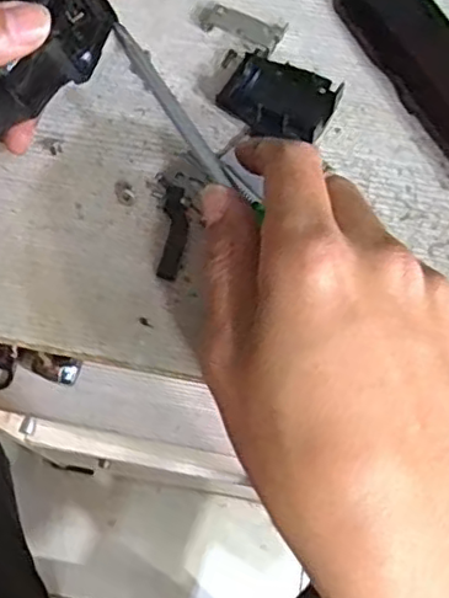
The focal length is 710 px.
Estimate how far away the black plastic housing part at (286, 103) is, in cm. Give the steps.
Edge pixels: (225, 82), (331, 119)
Physical span ≈ 5.3 cm
Span in pixels = √((331 - 225)² + (119 - 82)²) = 112 px
Distance from the camera = focal length · physical span / span in pixels = 710 · 5.3 / 112 = 33.6 cm
